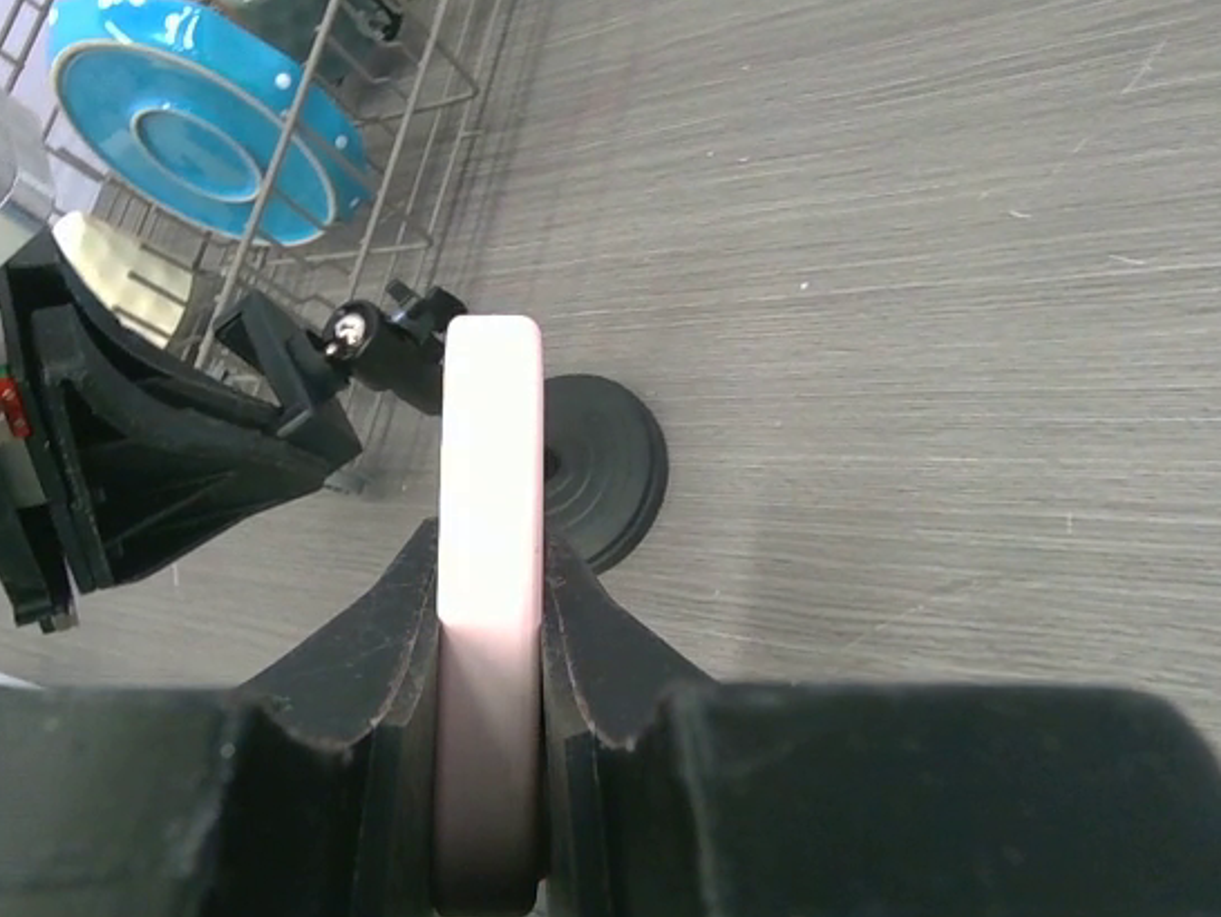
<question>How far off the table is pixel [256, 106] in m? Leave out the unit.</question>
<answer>0.163</answer>
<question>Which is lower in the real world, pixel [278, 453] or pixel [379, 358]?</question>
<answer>pixel [379, 358]</answer>
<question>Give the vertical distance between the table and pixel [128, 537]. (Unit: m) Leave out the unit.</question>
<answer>0.226</answer>
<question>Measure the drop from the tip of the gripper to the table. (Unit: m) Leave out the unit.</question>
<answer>0.263</answer>
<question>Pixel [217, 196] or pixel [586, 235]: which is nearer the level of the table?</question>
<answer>pixel [586, 235]</answer>
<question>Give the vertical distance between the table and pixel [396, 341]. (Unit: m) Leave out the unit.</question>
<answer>0.168</answer>
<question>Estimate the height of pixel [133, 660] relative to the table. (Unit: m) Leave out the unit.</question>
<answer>0.000</answer>
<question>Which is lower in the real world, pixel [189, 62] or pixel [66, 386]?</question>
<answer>pixel [189, 62]</answer>
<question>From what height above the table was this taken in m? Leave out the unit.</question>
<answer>0.384</answer>
